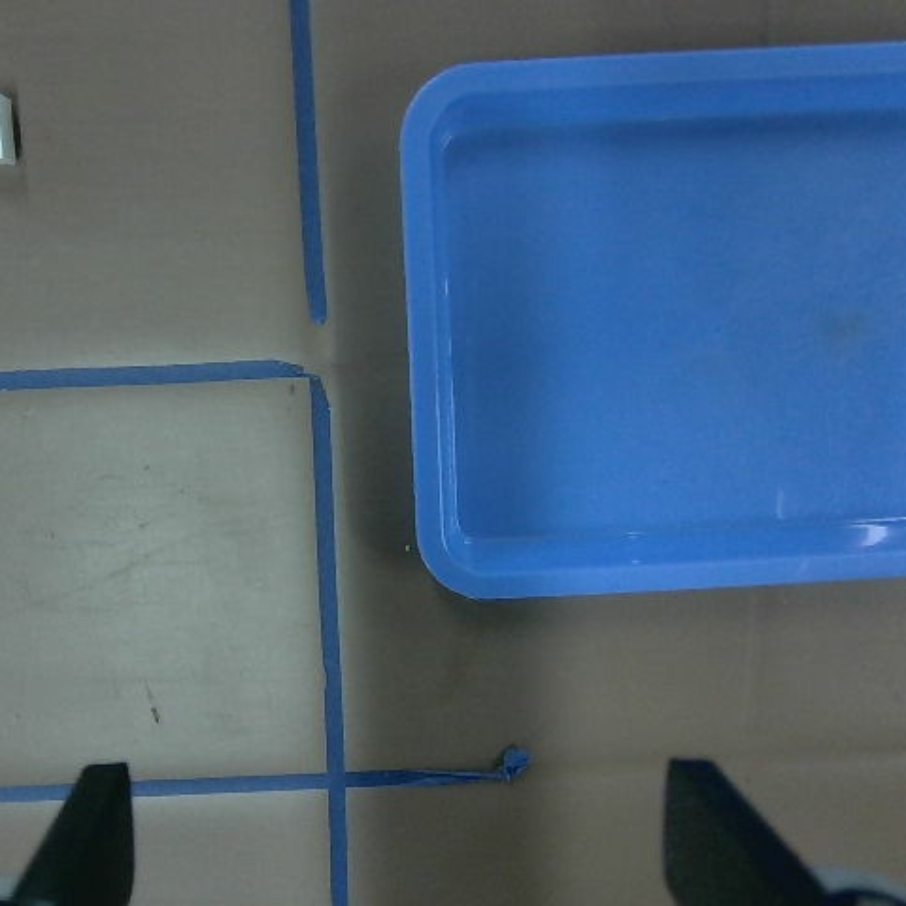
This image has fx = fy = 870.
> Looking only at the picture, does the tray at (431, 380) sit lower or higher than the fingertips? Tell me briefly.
The tray at (431, 380) is higher in the picture.
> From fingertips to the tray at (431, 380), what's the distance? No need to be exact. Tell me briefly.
Estimated at 30cm.
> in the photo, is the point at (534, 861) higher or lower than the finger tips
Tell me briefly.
The point at (534, 861) is lower in the photo.
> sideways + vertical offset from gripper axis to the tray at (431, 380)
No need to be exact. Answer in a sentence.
The gripper should go 4cm right and 7cm up.
